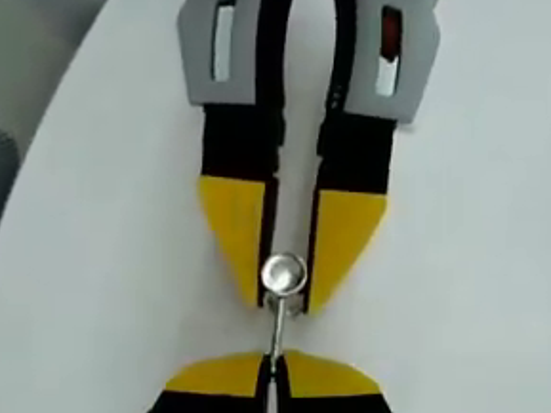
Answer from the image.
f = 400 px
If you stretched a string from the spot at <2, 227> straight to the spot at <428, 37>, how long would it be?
Roughly 8.9 inches in a straight line.

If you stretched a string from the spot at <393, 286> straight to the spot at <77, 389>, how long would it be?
Roughly 6.2 inches in a straight line.

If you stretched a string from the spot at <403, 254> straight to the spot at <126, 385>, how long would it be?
Roughly 5.6 inches in a straight line.

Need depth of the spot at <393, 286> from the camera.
Around 7.0 inches.

